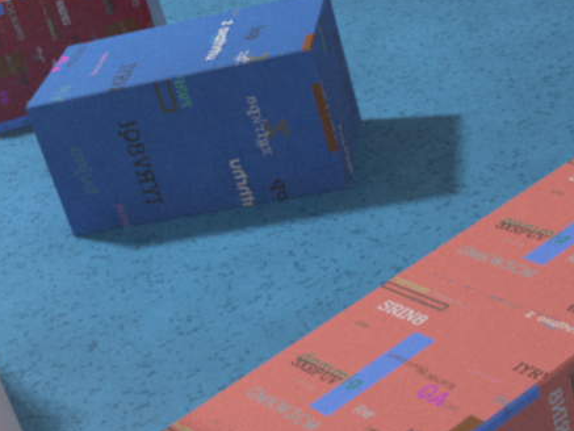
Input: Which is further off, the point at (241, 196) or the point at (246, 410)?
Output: The point at (241, 196) is the farther one.
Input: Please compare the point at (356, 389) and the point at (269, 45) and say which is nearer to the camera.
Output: The point at (356, 389) is closest.
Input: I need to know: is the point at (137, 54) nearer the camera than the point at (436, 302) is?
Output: No
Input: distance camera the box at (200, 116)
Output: Somewhere near 578 mm.
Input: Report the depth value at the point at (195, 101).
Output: It's roughly 575 mm from the lens.
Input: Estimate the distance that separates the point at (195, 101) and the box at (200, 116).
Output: The distance is about 7 mm.
